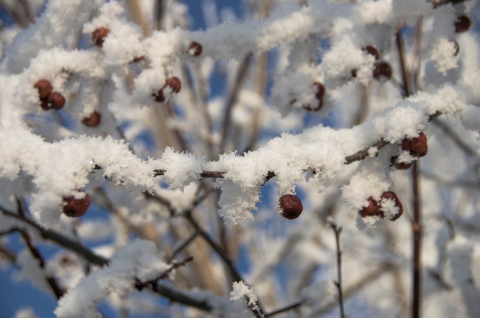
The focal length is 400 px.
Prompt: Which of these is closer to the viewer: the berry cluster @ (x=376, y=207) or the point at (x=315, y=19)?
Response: the berry cluster @ (x=376, y=207)

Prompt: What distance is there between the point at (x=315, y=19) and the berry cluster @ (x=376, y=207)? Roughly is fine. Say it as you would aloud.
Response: nine centimetres

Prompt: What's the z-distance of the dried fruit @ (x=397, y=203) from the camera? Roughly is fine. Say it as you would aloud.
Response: fourteen centimetres

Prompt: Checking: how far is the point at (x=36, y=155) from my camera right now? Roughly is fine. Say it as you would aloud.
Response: thirteen centimetres

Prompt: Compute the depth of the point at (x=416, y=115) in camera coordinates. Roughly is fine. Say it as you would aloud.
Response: fourteen centimetres

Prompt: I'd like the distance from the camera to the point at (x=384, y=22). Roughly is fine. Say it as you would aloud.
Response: seventeen centimetres

